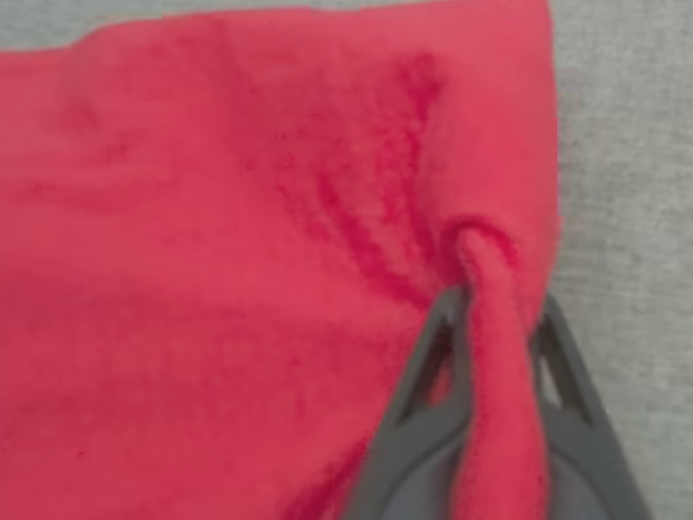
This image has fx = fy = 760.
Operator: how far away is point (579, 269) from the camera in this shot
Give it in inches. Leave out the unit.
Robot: 5.2
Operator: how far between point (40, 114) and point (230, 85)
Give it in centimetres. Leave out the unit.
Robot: 4.5
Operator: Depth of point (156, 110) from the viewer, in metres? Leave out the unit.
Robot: 0.152
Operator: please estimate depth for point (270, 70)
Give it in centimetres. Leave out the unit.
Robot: 14.1
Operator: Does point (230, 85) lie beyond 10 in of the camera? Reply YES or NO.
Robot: NO
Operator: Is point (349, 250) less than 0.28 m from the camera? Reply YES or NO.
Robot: YES
